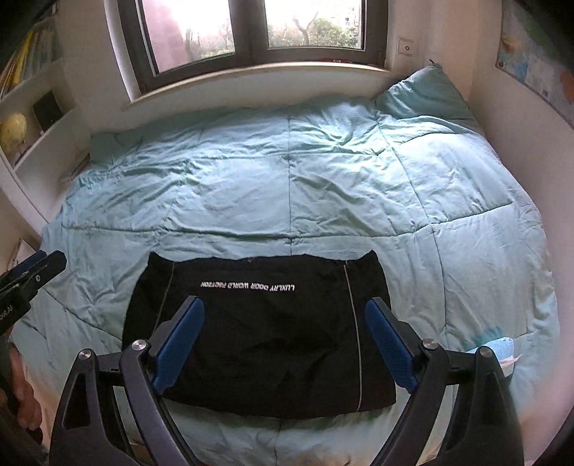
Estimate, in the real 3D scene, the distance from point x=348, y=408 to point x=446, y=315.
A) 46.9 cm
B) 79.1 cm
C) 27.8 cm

C)

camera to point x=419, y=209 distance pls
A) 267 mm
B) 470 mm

B)

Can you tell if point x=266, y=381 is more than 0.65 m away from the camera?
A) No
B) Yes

A)

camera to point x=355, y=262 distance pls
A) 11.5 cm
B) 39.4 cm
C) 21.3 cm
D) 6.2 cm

B)

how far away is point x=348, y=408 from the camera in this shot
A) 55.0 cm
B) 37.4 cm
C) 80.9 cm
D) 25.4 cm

D)

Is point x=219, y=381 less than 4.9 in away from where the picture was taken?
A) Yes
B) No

B)

